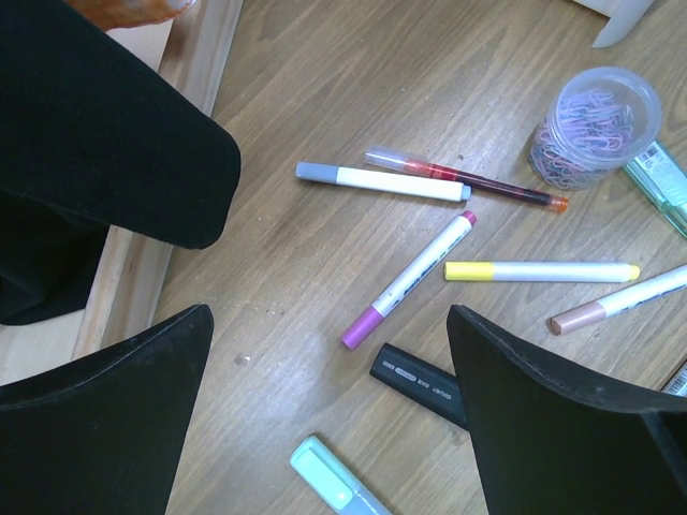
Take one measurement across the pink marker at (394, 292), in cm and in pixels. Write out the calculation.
Physical size ≈ 12.2 cm
Endpoints: (345, 344), (472, 213)
Size in pixels = sqrt((472 - 345)^2 + (344 - 213)^2) = 182 px
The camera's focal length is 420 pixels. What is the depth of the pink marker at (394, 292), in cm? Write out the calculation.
Depth = focal length * physical size / size in pixels = 420 * 12.2 / 182 = 28.2 cm
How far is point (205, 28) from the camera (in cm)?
29.4
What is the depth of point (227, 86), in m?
0.327
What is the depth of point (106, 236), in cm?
28.7
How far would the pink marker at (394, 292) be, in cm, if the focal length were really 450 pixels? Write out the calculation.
Depth = focal length * physical size / size in pixels = 450 * 12.2 / 182 = 30.2 cm
